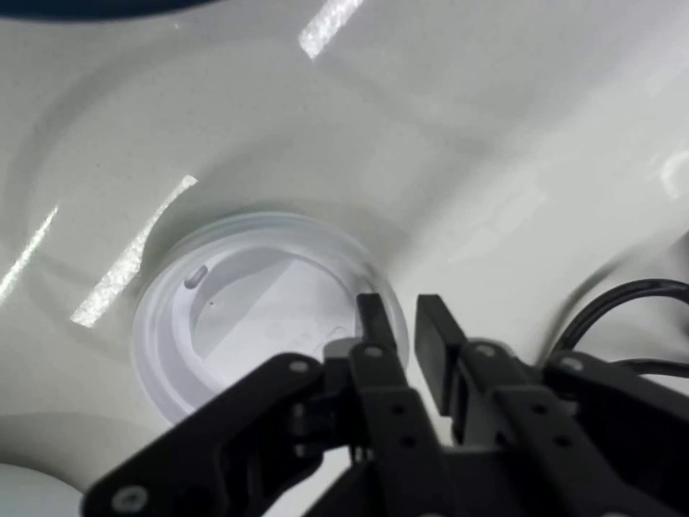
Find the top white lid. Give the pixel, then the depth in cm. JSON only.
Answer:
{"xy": [183, 317], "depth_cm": 19.8}

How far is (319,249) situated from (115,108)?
82 mm

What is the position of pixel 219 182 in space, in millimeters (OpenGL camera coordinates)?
(-43, 27, -181)

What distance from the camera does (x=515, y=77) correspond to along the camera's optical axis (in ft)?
0.609

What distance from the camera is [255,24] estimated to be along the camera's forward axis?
15.8 centimetres

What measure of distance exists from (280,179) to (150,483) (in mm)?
122

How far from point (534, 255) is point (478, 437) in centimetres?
13.1

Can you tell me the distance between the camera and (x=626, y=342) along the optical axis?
0.273 metres

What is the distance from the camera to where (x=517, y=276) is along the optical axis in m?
0.236

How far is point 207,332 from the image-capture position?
0.673 ft

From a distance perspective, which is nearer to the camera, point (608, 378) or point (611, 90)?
point (608, 378)

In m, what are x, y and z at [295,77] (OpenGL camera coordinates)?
(-0.016, 0.058, -0.169)

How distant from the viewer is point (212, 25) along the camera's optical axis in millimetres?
155

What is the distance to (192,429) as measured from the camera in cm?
9.7

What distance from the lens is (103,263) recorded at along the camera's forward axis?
7.30 inches

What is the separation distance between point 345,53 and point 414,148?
1.68 inches

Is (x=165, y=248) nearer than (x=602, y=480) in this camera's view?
No
